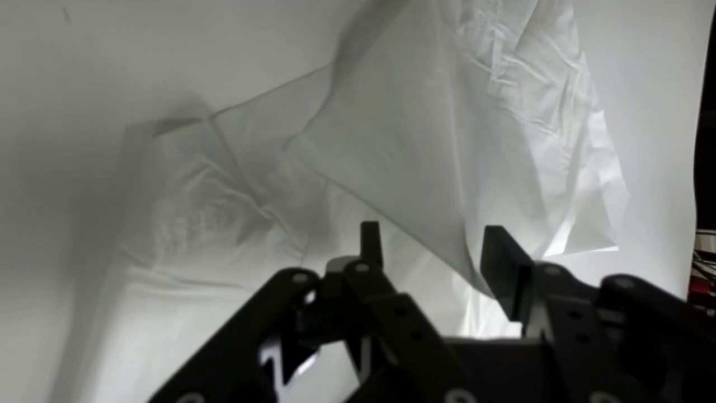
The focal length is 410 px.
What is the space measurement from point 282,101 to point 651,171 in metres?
0.323

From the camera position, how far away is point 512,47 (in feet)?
0.739

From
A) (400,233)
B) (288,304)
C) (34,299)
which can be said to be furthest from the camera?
(400,233)

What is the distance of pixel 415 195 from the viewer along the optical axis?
7.71 inches

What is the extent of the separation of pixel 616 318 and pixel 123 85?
0.164m

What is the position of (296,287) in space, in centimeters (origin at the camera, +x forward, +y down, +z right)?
(11.3, 2.3, -1.8)

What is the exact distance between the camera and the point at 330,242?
0.582 ft

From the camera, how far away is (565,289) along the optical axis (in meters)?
0.116

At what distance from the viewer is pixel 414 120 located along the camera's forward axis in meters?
0.190

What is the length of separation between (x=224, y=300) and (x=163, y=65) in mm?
85

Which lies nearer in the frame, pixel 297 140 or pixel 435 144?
pixel 297 140

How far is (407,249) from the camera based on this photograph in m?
0.199

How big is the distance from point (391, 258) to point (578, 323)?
0.108 metres

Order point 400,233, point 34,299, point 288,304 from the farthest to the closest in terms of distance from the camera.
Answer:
point 400,233, point 34,299, point 288,304

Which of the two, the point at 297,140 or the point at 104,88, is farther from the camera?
the point at 297,140

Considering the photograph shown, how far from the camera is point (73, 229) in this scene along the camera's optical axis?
130 mm

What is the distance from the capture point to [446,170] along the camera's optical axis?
0.666 feet

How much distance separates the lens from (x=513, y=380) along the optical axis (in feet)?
0.277

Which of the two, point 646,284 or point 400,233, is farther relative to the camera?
point 400,233

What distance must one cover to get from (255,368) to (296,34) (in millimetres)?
124

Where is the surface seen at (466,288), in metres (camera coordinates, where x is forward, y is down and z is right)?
(0.223, 0.046, 0.058)

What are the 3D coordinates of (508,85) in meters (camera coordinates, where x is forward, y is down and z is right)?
(0.228, -0.065, 0.082)

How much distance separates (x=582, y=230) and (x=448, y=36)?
0.175m
